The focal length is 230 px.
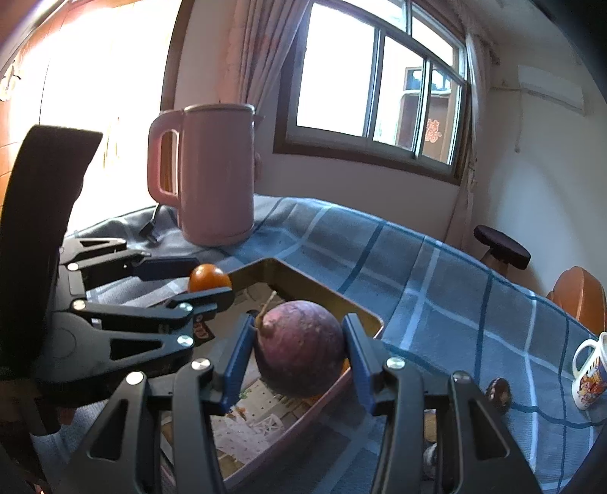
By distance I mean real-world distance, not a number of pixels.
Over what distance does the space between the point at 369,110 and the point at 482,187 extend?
5.199 feet

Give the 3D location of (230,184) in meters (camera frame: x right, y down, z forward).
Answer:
(-0.102, -0.117, 0.338)

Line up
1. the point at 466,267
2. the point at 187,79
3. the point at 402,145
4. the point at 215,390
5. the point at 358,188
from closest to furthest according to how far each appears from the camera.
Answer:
the point at 215,390, the point at 466,267, the point at 187,79, the point at 358,188, the point at 402,145

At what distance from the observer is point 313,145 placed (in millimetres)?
1104

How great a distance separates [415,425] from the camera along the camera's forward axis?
0.045 metres

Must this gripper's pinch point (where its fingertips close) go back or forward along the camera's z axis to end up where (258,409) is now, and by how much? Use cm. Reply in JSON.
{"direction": "forward", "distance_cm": 2.1}

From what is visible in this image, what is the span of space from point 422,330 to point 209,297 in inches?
9.07

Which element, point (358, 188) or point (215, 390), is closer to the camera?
point (215, 390)

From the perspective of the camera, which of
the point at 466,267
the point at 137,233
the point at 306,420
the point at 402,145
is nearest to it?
the point at 306,420

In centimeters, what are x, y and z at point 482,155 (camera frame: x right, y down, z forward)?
(188.4, -105.9, 159.5)

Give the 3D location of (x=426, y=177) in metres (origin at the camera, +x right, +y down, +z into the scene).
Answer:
(1.046, -0.659, 1.564)

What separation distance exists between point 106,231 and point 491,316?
65.1 cm

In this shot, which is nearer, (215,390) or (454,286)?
(215,390)

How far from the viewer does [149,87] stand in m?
0.677

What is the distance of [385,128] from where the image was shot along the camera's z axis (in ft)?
4.398

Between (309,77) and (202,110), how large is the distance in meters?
1.064

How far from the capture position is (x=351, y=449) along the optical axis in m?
0.124

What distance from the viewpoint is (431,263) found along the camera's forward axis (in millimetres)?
310

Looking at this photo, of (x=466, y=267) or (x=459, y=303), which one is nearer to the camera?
(x=459, y=303)

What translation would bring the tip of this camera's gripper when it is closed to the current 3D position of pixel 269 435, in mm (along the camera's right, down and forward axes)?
(-20, 89, 2)

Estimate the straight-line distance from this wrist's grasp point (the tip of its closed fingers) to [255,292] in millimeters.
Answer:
143

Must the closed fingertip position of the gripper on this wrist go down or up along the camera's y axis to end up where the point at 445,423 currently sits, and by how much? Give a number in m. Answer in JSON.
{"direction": "down", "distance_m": 0.018}

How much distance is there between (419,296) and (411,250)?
0.267 feet

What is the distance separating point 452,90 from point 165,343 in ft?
8.462

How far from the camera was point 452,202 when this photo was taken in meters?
1.868

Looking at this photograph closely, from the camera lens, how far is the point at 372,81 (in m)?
1.085

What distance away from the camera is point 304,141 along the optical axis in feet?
3.631
